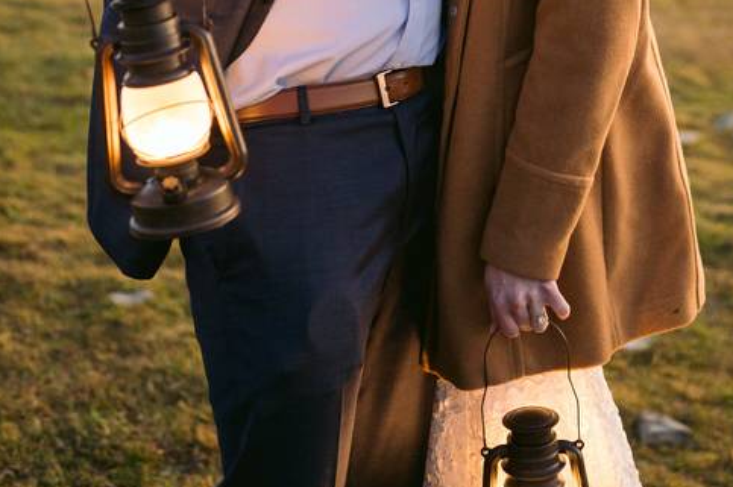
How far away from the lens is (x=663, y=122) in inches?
91.2

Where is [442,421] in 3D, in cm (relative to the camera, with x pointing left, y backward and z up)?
(-16, -247, -38)

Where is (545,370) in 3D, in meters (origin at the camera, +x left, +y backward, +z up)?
(-0.36, -2.34, -0.26)

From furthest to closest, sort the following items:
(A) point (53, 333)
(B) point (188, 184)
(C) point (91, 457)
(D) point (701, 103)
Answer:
(D) point (701, 103)
(A) point (53, 333)
(C) point (91, 457)
(B) point (188, 184)

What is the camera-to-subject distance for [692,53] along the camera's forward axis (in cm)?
979

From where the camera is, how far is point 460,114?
87.4 inches

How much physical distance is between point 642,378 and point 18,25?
20.2 ft

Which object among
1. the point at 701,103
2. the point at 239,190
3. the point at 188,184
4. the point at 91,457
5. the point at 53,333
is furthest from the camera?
the point at 701,103

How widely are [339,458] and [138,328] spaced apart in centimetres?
271

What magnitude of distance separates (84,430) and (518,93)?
2.41 metres

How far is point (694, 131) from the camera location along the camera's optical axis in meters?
7.96

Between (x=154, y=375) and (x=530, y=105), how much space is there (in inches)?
107

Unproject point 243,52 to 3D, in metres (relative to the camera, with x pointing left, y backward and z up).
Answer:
(0.22, -2.13, 0.35)

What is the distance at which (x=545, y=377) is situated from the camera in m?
2.39

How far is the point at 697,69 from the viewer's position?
30.7ft

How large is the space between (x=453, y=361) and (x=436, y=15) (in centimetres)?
69

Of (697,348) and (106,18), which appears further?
(697,348)

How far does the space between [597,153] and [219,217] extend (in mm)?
762

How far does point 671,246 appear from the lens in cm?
238

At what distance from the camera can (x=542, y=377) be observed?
94.2 inches

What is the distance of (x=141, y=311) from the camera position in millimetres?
4998

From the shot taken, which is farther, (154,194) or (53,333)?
(53,333)

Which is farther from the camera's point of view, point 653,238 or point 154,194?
point 653,238
